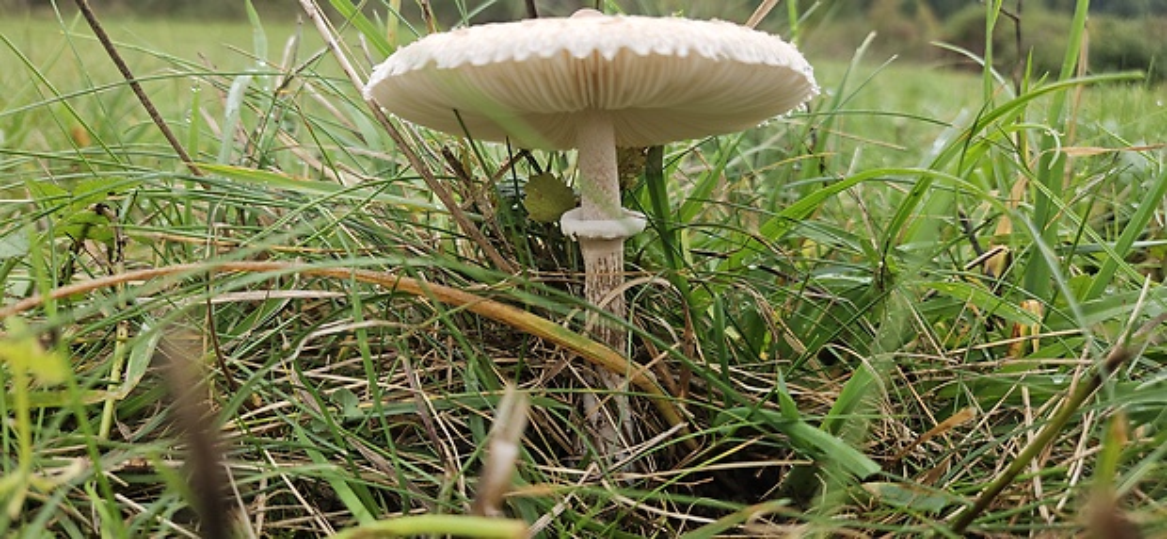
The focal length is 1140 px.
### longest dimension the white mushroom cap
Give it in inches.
4.4 in

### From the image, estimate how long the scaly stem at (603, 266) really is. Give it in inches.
3.9 in

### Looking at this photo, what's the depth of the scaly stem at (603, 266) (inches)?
13.0 in

